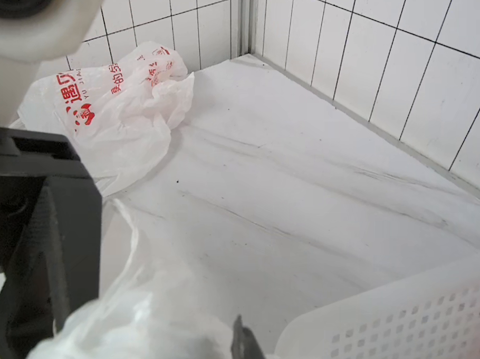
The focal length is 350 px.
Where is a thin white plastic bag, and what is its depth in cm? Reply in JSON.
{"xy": [116, 106], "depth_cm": 51.4}
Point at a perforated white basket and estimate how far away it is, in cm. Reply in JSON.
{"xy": [401, 341], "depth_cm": 24.8}
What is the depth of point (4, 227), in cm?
12.0
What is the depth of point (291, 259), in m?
0.386
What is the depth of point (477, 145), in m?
0.445
